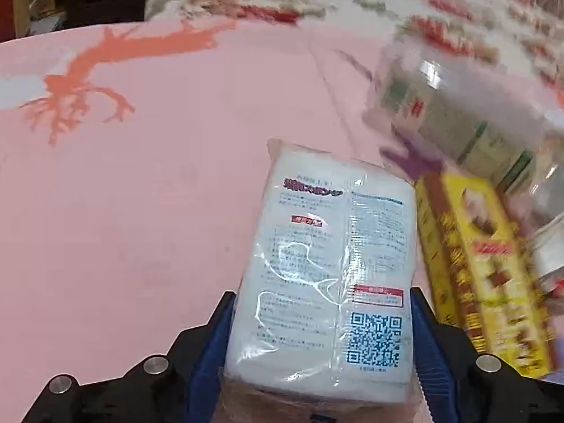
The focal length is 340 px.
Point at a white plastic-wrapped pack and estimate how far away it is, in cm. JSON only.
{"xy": [321, 320], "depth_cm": 10.0}
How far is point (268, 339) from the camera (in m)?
0.095
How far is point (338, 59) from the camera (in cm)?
30.2
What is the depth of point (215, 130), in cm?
20.8
